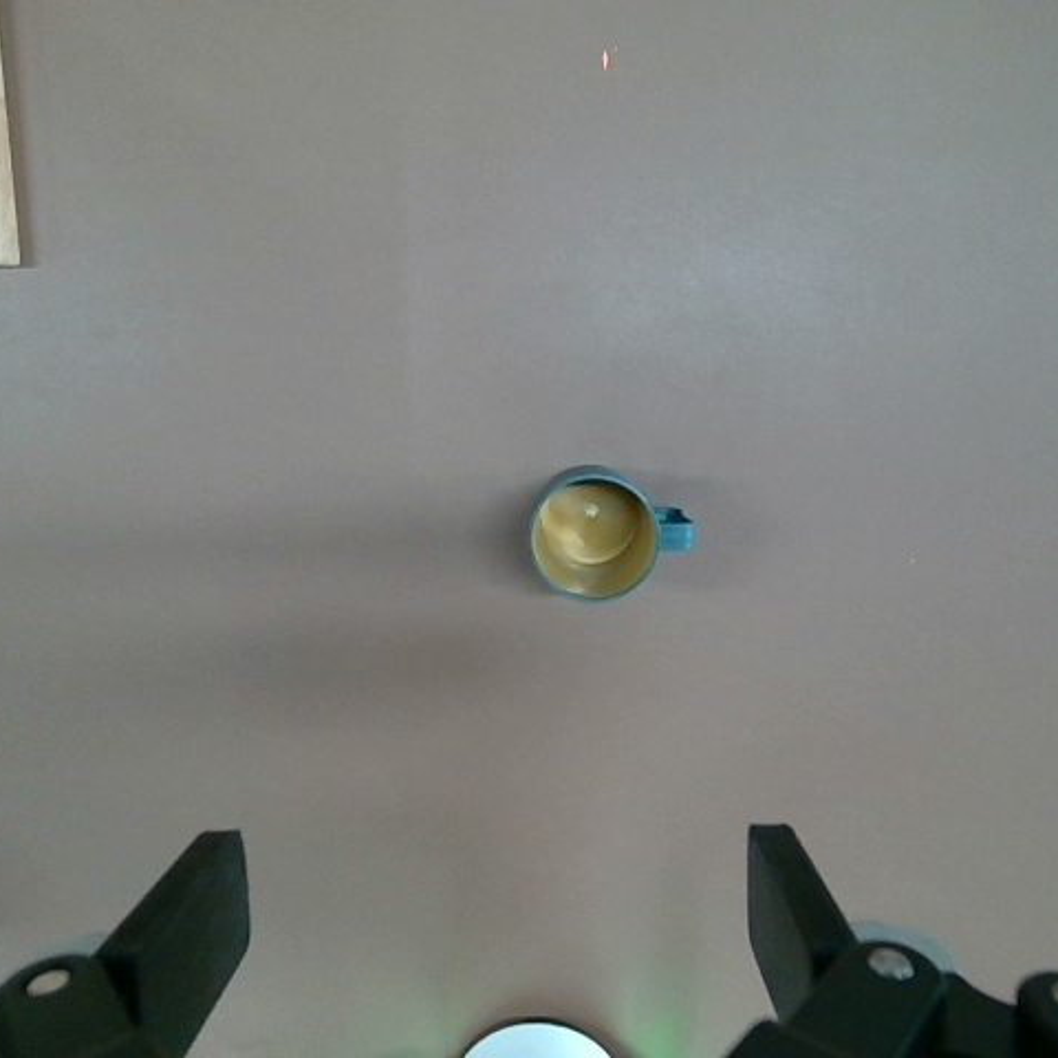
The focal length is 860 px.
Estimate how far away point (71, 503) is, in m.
0.636
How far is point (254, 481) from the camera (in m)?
0.630
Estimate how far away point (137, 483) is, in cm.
63.2
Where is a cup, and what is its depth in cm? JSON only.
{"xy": [600, 534], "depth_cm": 62.4}
